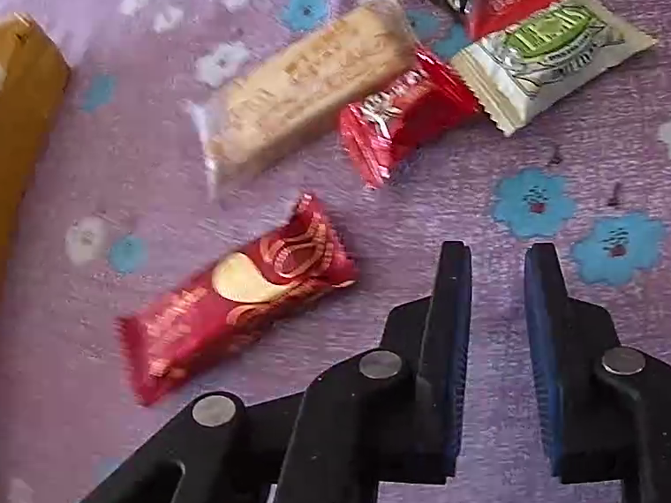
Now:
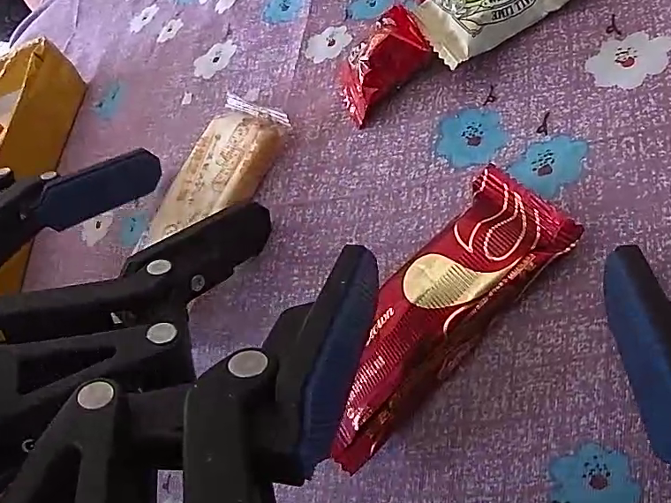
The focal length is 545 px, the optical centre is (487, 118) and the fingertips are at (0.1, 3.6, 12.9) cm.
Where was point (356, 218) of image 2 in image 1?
[403, 283]
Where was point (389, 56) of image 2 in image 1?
[433, 110]
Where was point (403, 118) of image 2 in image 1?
[454, 171]
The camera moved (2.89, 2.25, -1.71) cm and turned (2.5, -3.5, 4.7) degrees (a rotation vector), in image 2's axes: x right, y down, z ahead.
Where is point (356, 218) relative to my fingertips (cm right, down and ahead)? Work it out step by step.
Same point in image 1: (403, 283)
Lens distortion: small
With the camera's turn undone = (403, 283) rotated by (-2.5, 3.5, -4.7) degrees = (451, 313)
Disparity in x = 451 - 356 = 95 px
Pixels from centre = 451 - 487 = -36 px
Depth = (focal length * move right - pixels from centre * move ahead) / disparity = (545 * 2.89 - (-36) * (-1.71)) / 95 = (1575.05 - 61.56) / 95 = 1513.49 / 95 = 15.9 cm
Right of the camera ~ -4.0 cm
Down from the camera ~ 3.0 cm
Offset = (right, down, depth) - fingertips = (-4.0, 3.0, 15.9) - (0.1, 3.6, 12.9) = (-4.1, -0.6, 3.0) cm
Between the fingers? no
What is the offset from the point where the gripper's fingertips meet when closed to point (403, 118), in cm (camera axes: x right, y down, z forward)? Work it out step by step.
Same point in image 1: (454, 171)
Lens distortion: small
With the camera's turn undone = (454, 171) rotated by (-2.5, 3.5, -4.7) degrees = (493, 196)
Disparity in x = 493 - 403 = 90 px
Pixels from centre = 493 - 487 = 6 px
Depth = (focal length * move right - pixels from centre * move ahead) / disparity = (545 * 2.89 - 6 * (-1.71)) / 90 = (1575.05 - (-10.26)) / 90 = 1585.31 / 90 = 17.6 cm
Right of the camera = (x - centre x) * depth / focal length = (403 - 487) * 17.6 / 545 = -2.7 cm
Down from the camera = (y - centre y) * depth / focal length = (118 - 118) * 17.6 / 545 = 0.0 cm
Offset = (right, down, depth) - fingertips = (-2.7, 0.0, 17.6) - (0.1, 3.6, 12.9) = (-2.8, -3.6, 4.7) cm
Between the fingers? no
